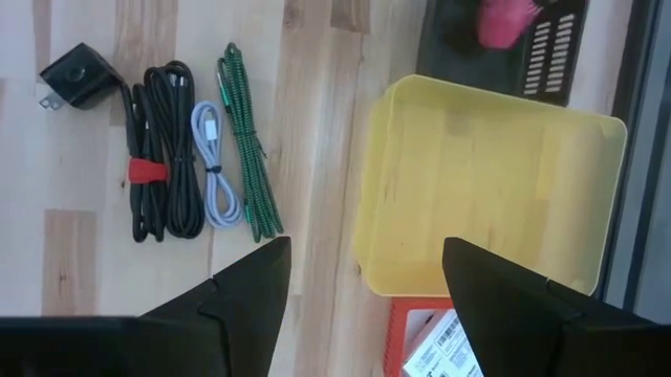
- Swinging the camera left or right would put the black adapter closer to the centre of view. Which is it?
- left
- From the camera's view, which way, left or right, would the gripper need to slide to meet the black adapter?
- left
